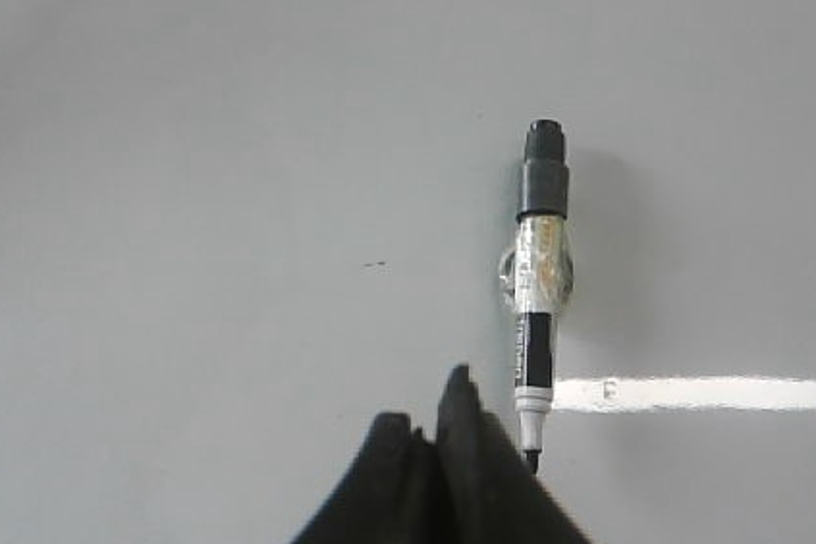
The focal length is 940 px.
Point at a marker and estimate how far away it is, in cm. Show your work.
Pixel: (539, 286)
Edge pixels: (540, 120), (540, 458)
Apparent size = 458 - 120 = 338 px
True size ≈ 13.0 cm
Depth = focal length * true size / apparent size = 940 * 13.0 / 338 = 36.2 cm
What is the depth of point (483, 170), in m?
0.389
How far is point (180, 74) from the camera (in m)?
0.397
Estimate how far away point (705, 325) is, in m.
0.376
